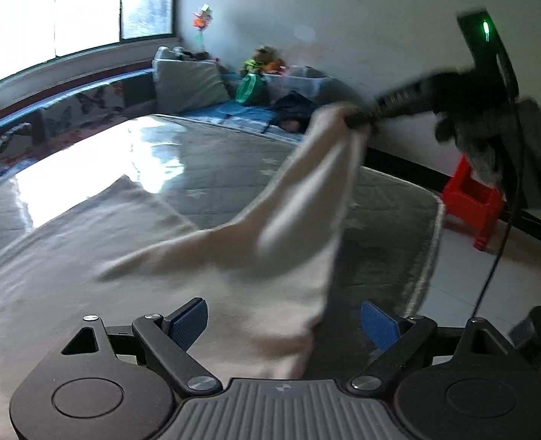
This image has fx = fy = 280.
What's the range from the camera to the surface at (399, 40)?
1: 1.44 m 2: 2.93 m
1

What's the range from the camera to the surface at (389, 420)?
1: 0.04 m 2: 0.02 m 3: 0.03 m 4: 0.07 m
1

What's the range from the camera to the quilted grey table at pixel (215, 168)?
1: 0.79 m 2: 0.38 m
2

